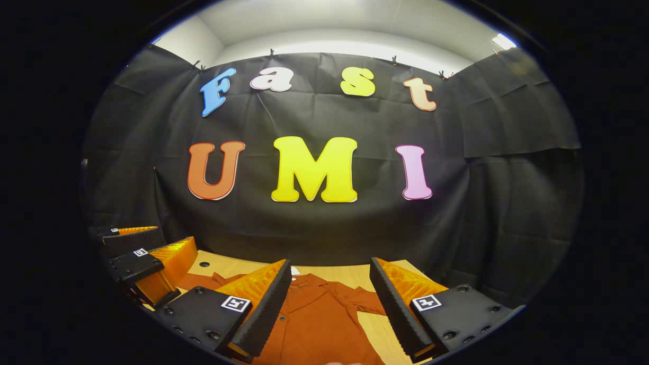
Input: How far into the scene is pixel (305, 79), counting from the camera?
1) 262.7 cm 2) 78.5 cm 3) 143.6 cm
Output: 2
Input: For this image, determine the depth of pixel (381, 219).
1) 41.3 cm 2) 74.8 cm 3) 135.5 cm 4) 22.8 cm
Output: 2
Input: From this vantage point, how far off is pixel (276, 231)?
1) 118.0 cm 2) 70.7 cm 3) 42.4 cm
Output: 2
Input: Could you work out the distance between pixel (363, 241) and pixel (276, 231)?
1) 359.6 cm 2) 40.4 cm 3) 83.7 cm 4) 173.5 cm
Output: 2
